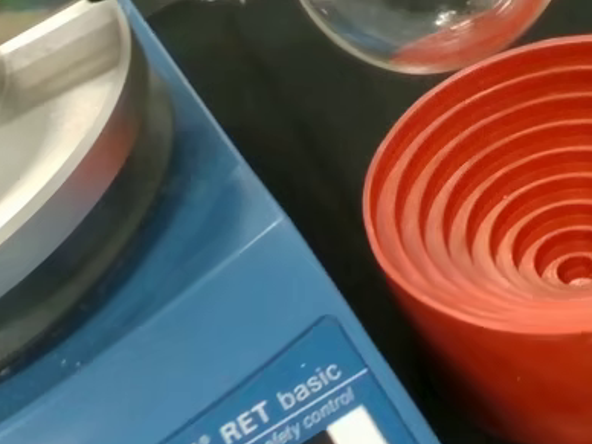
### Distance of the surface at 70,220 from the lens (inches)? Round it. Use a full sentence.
The surface at 70,220 lies at roughly 8 in from the camera.

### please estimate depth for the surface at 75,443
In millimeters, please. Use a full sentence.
The surface at 75,443 has a depth from the camera of 197 mm.

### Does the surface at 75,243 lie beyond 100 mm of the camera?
yes

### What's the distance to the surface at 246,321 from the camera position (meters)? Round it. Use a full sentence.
The camera sees the surface at 246,321 at a depth of 0.20 m.

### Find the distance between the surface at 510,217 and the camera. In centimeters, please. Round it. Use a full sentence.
The surface at 510,217 lies at roughly 25 cm from the camera.

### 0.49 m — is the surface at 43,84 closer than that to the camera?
yes

